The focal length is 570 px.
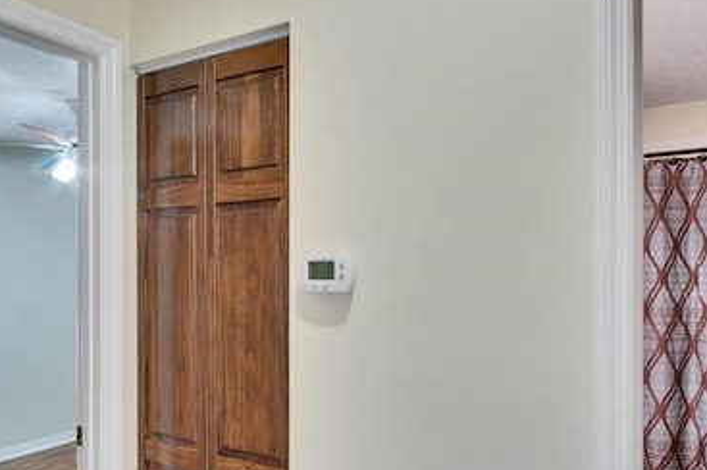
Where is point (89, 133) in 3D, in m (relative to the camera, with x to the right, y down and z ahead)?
(-0.77, -0.29, 1.73)

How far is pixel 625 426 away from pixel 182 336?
122 centimetres

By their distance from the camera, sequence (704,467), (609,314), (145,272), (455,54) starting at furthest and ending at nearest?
(704,467) → (145,272) → (455,54) → (609,314)

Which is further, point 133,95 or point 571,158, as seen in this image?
point 133,95

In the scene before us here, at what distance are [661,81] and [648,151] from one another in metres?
0.43

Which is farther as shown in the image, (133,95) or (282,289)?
(133,95)

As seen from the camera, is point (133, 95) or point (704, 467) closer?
point (133, 95)

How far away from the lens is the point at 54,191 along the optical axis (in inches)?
194

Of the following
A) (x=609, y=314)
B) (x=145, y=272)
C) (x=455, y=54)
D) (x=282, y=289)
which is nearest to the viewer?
(x=609, y=314)

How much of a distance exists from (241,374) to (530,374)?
2.68 ft

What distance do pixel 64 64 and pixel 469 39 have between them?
2257 millimetres

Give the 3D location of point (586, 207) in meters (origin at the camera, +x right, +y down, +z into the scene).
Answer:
(0.44, -0.05, 1.05)

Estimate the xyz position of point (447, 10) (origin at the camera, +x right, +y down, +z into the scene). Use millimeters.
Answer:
(205, -478, 1241)

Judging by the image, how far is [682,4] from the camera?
2.05 metres

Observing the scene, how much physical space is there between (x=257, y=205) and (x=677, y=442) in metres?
2.35

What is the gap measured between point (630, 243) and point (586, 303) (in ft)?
0.44

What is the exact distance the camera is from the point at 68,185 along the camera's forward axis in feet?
16.6

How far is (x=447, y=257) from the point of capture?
1201mm

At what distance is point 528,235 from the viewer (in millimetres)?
1107

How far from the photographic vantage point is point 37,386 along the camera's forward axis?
186 inches

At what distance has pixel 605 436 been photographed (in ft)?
3.26

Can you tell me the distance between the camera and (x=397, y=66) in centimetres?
130

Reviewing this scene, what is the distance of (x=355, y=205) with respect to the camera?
4.40ft
